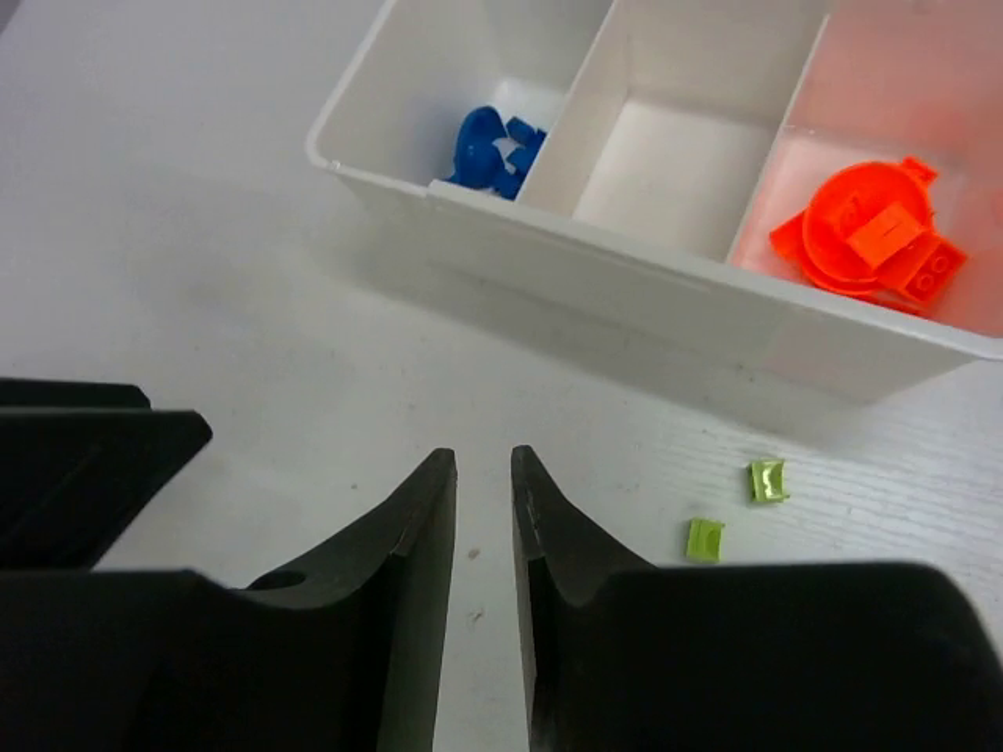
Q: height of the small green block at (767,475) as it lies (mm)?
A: 15 mm.
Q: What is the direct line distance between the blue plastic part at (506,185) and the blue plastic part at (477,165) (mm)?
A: 19 mm.
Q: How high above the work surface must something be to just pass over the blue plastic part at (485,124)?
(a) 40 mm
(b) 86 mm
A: a
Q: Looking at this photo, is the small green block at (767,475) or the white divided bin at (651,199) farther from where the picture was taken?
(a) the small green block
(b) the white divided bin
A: b
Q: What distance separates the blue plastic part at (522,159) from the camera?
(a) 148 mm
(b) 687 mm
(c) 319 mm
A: c
